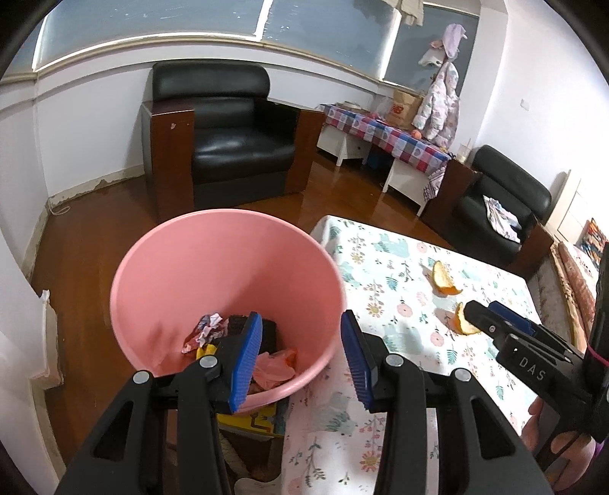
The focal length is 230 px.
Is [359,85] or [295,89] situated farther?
[359,85]

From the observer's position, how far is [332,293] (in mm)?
228

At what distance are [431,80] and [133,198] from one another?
2681 mm

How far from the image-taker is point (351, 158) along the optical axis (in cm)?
210.2

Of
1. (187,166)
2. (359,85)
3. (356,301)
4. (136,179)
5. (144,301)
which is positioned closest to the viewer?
(144,301)

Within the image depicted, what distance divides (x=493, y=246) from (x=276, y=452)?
1.550 meters

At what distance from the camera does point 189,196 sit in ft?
3.146

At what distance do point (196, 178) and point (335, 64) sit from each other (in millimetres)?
1712

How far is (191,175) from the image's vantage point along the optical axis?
35.35 inches

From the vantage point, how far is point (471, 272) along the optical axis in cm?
35.9

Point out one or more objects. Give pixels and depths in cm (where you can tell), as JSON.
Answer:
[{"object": "pink scrap", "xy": [274, 367], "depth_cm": 26.9}, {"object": "pink bin", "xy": [228, 274], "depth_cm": 32.4}, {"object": "dark block", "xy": [266, 335]}]

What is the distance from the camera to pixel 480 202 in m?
1.257

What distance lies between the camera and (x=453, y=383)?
61 millimetres

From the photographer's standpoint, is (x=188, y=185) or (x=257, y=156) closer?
(x=188, y=185)

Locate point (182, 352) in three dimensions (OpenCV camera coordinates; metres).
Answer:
(-0.186, 0.145, 0.307)

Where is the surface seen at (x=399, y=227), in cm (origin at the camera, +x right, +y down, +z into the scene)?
(64.1, -20.9, 146.1)

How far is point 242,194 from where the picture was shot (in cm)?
116.8

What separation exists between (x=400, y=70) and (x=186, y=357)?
2.936 m
